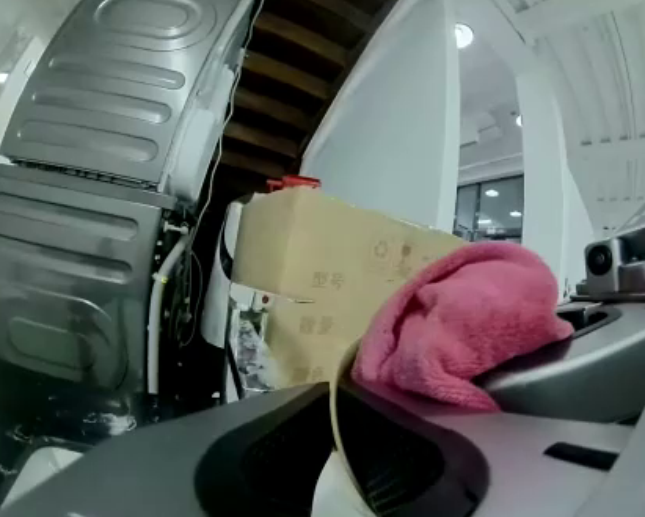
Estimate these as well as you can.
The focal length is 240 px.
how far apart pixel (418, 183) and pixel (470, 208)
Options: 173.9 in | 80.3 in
173.9 in
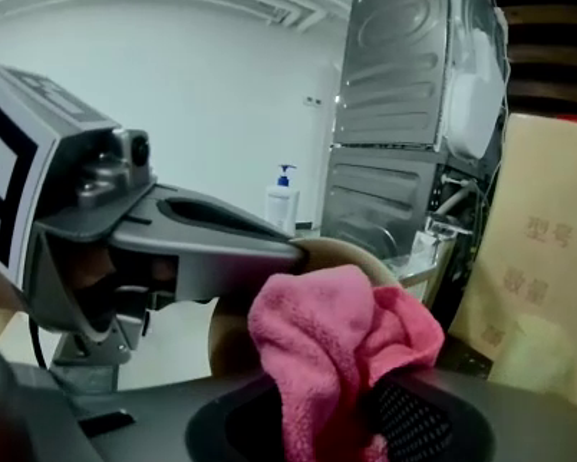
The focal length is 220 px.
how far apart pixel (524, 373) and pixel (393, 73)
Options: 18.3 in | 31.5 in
31.5 in
